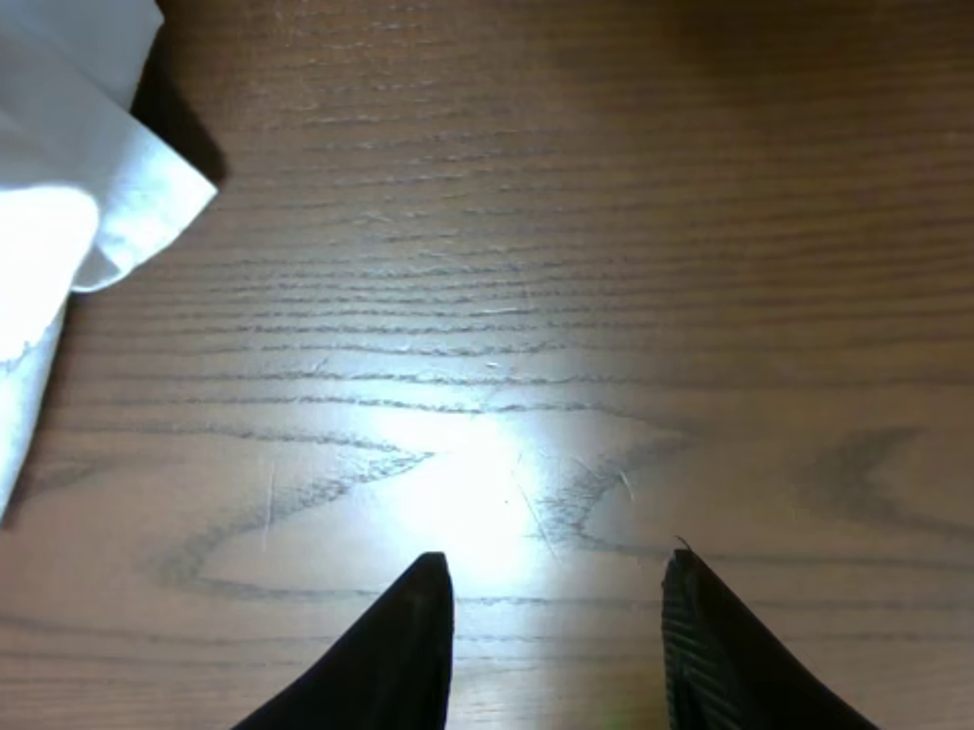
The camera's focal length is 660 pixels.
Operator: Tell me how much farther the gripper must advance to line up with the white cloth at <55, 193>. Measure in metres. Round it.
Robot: 0.10
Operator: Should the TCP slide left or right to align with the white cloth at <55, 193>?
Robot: left
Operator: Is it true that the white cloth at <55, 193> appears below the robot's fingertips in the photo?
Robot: no
